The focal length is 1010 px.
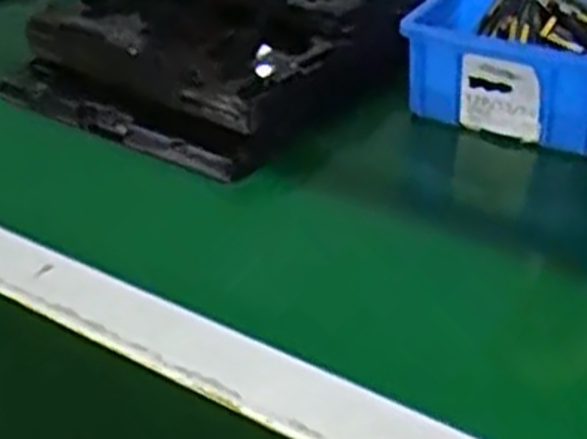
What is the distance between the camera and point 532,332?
736 millimetres

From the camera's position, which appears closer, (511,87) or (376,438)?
(376,438)

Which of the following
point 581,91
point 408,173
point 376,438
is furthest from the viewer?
point 408,173

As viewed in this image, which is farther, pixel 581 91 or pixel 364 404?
pixel 581 91

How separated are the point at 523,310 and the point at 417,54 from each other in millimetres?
204

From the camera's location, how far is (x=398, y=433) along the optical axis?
0.422 metres

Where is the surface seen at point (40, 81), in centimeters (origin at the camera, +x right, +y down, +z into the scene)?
(-18.2, -10.0, 72.7)

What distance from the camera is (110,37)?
72.4cm

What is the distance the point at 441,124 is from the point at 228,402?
0.293 m

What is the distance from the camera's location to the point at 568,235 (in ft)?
2.110

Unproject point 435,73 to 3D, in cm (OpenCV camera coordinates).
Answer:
(8.9, -9.1, 64.5)

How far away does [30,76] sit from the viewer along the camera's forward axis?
2.410 ft

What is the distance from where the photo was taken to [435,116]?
66.2 cm

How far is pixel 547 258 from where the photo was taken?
66.9 centimetres

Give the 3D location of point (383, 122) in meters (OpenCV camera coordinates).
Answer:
(0.060, -0.065, 0.691)

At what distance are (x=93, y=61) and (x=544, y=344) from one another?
38.3cm

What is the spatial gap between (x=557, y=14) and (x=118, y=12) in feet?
1.034

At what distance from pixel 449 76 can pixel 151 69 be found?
0.745 ft

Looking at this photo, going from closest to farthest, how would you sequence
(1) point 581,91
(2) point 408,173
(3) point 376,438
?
1. (3) point 376,438
2. (1) point 581,91
3. (2) point 408,173

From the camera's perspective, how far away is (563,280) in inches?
27.06

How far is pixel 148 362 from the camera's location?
46.7 cm

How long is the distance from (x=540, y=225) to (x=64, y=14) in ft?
1.173

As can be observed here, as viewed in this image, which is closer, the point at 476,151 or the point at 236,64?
the point at 476,151
